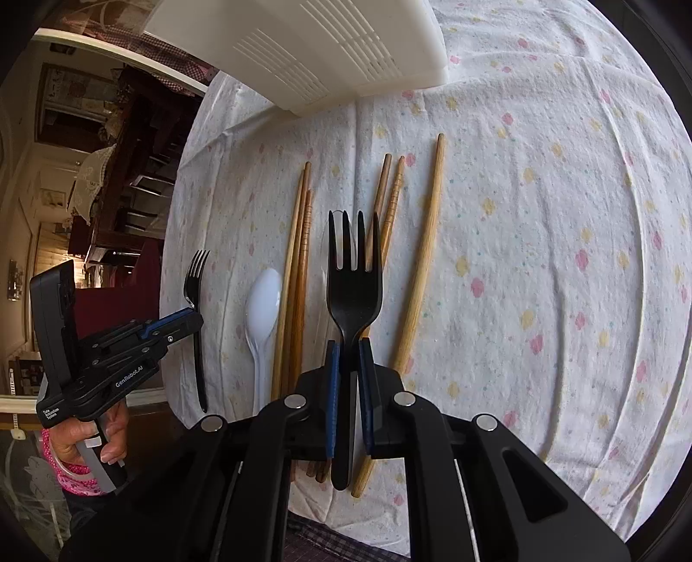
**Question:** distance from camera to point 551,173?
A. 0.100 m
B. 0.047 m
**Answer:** A

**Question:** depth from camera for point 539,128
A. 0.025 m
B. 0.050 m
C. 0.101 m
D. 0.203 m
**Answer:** C

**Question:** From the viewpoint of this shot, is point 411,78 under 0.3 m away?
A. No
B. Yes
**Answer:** B

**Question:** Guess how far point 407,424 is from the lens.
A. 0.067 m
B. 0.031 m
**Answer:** A

